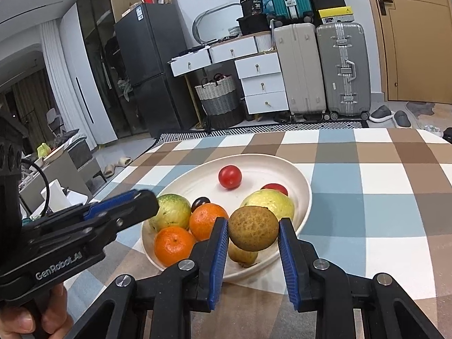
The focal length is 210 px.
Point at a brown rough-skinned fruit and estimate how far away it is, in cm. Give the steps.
Pixel: (252, 225)
Edges: (253, 205), (253, 251)
Span in pixels = 251 - 205 = 46 px
Real span ~ 2.6 cm
Distance from the camera = focal length * real span / span in pixels = 210 * 2.6 / 46 = 11.9 cm
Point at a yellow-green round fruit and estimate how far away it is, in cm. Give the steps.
Pixel: (274, 200)
Edges: (249, 195), (294, 211)
Span in pixels = sqrt((294 - 249)**2 + (211 - 195)**2) = 48 px
Real span ~ 4.1 cm
Distance from the camera = focal length * real span / span in pixels = 210 * 4.1 / 48 = 17.9 cm
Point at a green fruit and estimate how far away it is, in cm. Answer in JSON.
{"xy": [174, 212], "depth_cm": 20.3}
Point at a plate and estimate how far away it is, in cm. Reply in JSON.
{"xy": [260, 170], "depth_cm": 28.4}
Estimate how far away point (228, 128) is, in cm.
187.6
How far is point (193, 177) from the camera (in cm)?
29.4
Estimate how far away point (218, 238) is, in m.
0.097
